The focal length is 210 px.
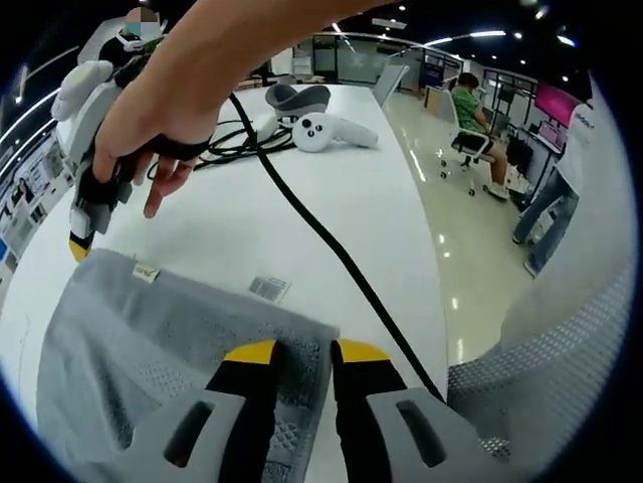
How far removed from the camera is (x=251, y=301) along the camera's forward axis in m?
0.146

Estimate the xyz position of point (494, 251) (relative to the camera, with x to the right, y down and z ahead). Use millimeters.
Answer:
(1347, 53, 1188)

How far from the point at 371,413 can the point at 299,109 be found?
48.8 centimetres

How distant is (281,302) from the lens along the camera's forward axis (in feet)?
0.479

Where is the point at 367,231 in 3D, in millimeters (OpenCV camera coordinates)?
(46, -11, 191)

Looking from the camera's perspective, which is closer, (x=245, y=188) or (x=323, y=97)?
(x=245, y=188)

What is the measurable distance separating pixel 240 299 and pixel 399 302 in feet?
0.383

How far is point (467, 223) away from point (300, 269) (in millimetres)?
1727

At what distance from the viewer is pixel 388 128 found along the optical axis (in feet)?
1.341

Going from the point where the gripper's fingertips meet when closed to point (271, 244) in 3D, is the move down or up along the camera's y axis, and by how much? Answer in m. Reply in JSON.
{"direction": "up", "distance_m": 0.051}

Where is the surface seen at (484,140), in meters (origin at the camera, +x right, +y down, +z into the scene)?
(1.417, -0.873, 1.207)

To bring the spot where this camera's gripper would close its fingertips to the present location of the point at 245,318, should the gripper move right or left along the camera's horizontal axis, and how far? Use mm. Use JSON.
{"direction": "left", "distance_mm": 47}

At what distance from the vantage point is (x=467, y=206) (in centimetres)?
151.8

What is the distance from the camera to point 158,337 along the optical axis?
0.120m

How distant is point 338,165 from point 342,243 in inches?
5.58

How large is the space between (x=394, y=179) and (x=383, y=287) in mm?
162

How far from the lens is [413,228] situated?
194mm

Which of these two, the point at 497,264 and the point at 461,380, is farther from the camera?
the point at 497,264

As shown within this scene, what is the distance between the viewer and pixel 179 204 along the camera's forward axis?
0.230 metres

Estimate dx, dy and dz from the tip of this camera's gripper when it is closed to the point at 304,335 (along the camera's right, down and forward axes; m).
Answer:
(-0.005, 0.009, 0.005)

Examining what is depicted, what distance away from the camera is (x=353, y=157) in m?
0.294

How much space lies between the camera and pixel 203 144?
13.7cm

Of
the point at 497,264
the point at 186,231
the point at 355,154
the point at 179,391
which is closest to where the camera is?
the point at 179,391

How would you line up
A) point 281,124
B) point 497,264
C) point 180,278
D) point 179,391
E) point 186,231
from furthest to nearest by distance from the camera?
point 497,264
point 281,124
point 186,231
point 180,278
point 179,391

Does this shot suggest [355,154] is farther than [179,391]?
Yes

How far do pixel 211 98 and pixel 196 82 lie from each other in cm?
1.7

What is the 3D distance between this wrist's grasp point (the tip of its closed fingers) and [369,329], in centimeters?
3.9
